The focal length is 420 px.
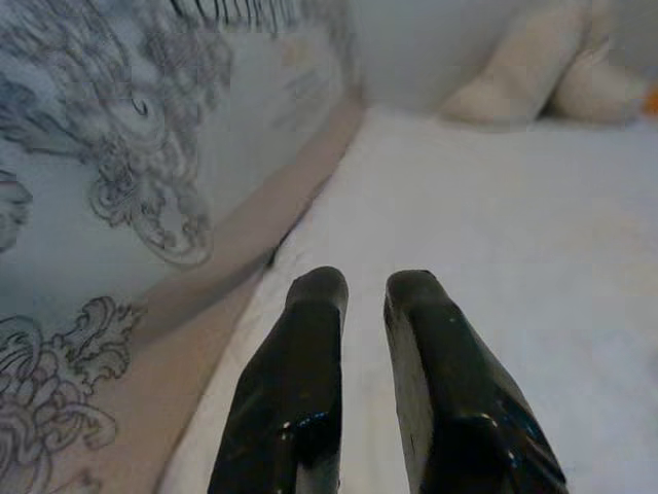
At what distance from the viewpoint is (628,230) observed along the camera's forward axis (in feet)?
1.844

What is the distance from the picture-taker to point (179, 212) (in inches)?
14.02

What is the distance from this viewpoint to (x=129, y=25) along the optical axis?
0.321 meters

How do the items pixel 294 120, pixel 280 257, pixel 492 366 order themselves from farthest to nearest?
pixel 294 120
pixel 280 257
pixel 492 366

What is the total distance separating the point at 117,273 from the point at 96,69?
141 millimetres

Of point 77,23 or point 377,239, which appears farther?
point 377,239

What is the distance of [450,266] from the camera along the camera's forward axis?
0.485 metres

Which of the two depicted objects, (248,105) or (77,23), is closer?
(77,23)

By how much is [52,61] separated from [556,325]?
442 millimetres

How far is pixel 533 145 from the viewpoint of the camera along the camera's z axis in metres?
0.894

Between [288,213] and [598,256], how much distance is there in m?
0.392

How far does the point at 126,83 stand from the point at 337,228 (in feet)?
1.067

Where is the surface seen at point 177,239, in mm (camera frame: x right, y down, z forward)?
(-130, -8, 349)

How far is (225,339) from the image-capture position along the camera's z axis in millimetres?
380

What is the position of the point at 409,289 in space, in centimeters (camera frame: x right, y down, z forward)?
(1.6, 0.9, 8.9)

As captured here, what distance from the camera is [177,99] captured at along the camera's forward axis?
37.3cm

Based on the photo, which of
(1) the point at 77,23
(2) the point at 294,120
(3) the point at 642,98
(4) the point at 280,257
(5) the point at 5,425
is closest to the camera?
(5) the point at 5,425

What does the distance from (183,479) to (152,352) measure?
9.7 centimetres

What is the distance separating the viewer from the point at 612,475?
0.268m

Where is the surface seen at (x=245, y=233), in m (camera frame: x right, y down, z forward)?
(-0.098, -0.018, 0.467)

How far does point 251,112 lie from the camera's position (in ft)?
1.729

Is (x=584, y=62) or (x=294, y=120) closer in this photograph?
(x=294, y=120)

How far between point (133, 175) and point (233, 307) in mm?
164
